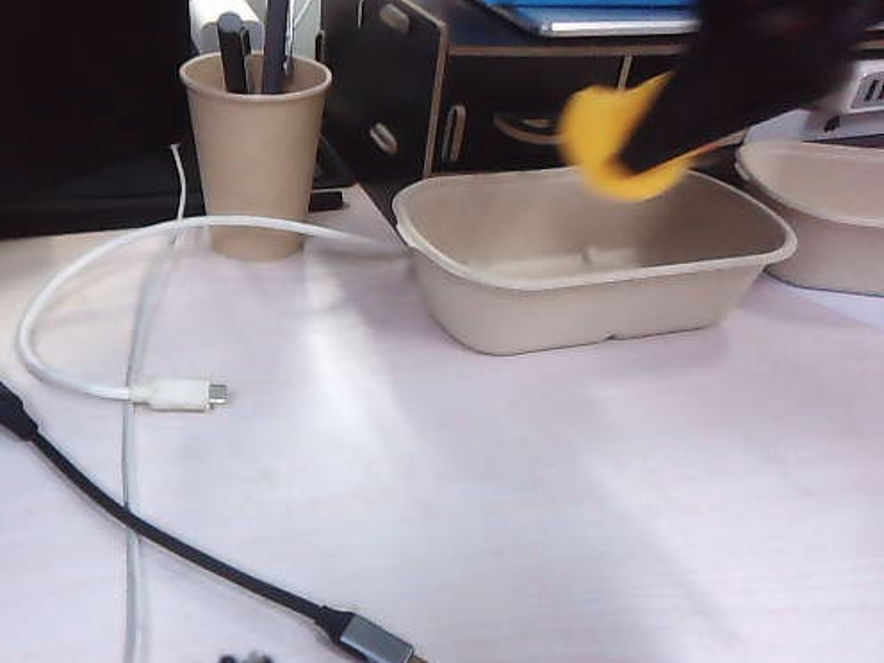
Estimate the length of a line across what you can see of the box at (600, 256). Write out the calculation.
Actual span ≈ 17.4 cm
Endpoints: (414, 269), (795, 244)
Span in the image = √((795 − 414)² + (269 − 244)²) = 382 px
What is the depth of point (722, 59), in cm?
27.3
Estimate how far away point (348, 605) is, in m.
0.26
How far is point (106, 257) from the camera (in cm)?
43.6
